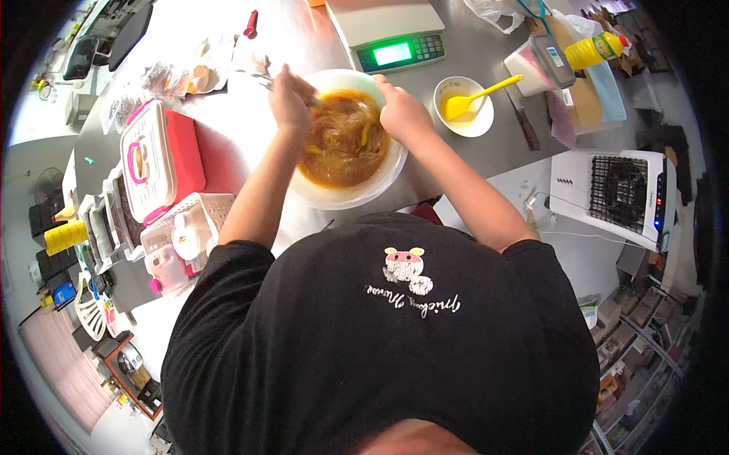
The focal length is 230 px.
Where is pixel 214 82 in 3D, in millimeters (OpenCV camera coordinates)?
(-361, -380, 415)

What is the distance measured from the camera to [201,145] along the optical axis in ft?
1.50

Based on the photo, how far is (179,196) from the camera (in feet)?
1.34

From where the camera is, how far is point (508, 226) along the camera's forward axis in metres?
0.25

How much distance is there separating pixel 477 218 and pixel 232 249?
32.0cm

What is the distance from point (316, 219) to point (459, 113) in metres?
0.38

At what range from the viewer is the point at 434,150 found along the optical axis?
297 millimetres

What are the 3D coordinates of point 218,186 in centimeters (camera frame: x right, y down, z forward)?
(-34.0, -11.2, 49.1)

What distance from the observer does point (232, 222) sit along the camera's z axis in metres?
0.29

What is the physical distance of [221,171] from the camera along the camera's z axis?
1.598ft

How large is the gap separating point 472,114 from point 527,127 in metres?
0.17

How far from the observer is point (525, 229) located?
24.5 centimetres

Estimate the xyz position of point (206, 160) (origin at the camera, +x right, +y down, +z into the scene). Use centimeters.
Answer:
(-37.2, -17.8, 47.1)

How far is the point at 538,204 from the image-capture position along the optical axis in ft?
4.16

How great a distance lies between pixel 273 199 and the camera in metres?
0.30
